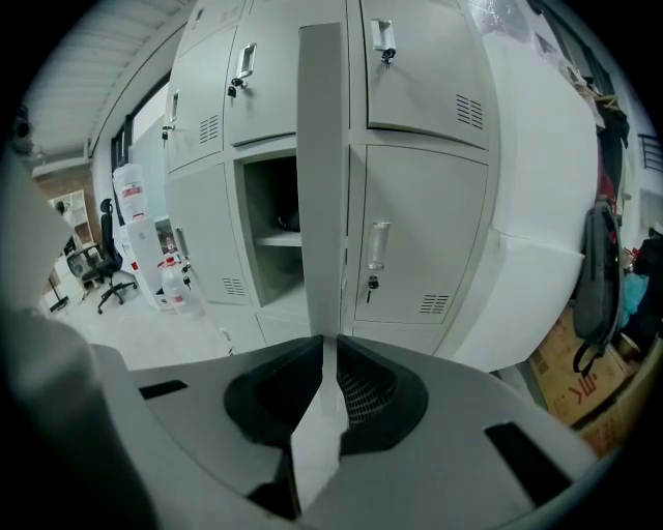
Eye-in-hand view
<question>Is the point at <264, 324> or the handle located at <380, 245> the nearer one?</question>
<answer>the handle located at <380, 245></answer>
<question>So how far away from us is the point at <443, 231> in this picture?</question>
<answer>28.7 centimeters</answer>
<question>Find which of the point at <462, 336> and the closed door located at <420, 223> lies farther from the camera.</question>
<answer>the point at <462, 336></answer>
<question>Range to the point at <258, 123>?</question>
<answer>24.3 centimeters</answer>
<question>Please tell me the depth of the point at <431, 278> as seen from the camera.</question>
<answer>33.6 centimeters</answer>
<question>How far off is the point at <246, 268> from whoever took this picture?</question>
<answer>41.1 centimeters</answer>
<question>camera to the point at <230, 226> distance pls</question>
<answer>36.0 centimeters</answer>
